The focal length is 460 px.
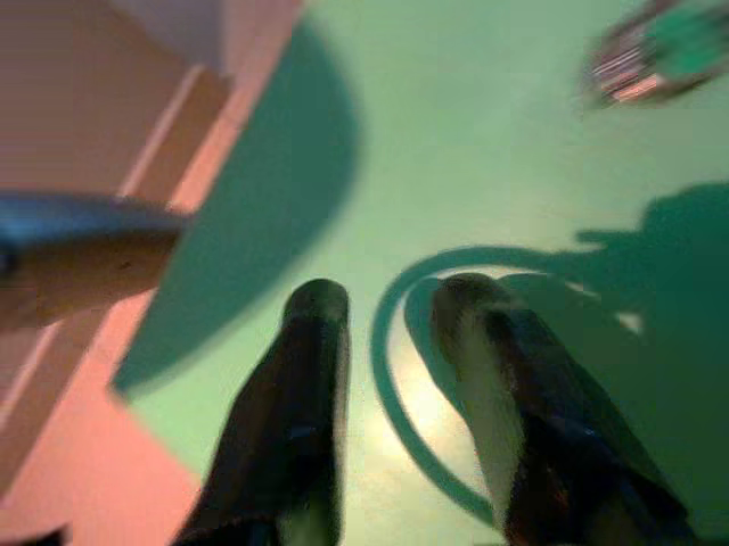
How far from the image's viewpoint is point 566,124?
0.421 ft

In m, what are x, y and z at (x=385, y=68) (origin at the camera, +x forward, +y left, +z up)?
(0.157, -0.008, 0.070)

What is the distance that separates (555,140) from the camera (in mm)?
129

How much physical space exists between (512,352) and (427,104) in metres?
0.103

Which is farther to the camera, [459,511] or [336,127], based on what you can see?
[336,127]

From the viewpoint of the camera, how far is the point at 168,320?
18.0cm

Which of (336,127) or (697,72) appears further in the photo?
(336,127)

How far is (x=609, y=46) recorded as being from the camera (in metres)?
0.124

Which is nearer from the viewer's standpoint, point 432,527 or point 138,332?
point 432,527

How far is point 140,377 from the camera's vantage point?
0.594 ft

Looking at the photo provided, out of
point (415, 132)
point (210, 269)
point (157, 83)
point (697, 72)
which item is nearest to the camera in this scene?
point (697, 72)

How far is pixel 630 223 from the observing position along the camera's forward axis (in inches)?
4.71

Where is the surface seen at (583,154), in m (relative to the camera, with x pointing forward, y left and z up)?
(0.126, -0.061, 0.032)

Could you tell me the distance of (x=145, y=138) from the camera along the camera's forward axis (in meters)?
0.898

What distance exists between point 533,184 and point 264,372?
96mm

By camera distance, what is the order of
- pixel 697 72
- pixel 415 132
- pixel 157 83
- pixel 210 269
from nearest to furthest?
1. pixel 697 72
2. pixel 415 132
3. pixel 210 269
4. pixel 157 83

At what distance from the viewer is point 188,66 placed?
35.16 inches

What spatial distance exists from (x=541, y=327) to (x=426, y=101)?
97 mm

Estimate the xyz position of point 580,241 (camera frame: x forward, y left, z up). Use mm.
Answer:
(124, -59, 8)

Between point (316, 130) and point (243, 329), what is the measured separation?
7.6 centimetres

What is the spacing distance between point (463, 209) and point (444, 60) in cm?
5.1

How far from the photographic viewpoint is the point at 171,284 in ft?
0.594
